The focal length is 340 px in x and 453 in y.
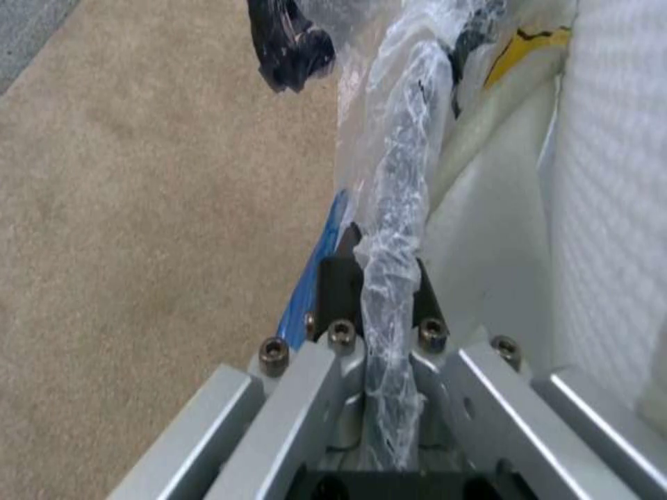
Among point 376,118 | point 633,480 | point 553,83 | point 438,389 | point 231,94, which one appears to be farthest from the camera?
point 231,94

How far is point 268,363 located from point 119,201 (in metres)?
0.43

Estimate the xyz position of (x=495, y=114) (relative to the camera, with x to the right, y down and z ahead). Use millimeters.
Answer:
(74, -47, 152)

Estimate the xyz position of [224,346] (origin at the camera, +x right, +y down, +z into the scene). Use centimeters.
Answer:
(-12.1, 8.0, 37.9)

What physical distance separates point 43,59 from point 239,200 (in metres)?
0.35

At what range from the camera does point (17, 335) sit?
13.68 inches

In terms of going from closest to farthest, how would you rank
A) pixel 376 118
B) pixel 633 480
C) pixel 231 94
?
pixel 633 480 < pixel 376 118 < pixel 231 94

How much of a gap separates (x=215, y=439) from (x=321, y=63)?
0.14 m

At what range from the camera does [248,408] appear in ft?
0.26

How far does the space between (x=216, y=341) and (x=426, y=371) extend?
0.33 metres

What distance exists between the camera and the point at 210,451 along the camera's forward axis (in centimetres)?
6.8

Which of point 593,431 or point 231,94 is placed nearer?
point 593,431

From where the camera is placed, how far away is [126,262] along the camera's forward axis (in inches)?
15.57

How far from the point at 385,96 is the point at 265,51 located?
10.3cm

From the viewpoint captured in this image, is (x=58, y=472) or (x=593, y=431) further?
(x=58, y=472)

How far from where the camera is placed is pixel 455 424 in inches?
3.47

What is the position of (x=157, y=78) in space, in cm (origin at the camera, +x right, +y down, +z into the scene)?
(-27.8, -20.7, 53.2)

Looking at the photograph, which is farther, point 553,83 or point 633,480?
point 553,83

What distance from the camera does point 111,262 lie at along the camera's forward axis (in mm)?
392

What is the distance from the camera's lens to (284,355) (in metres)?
0.09

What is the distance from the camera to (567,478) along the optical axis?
58 mm

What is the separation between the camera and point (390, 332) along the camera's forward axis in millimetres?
93

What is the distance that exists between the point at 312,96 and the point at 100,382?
1.401 feet
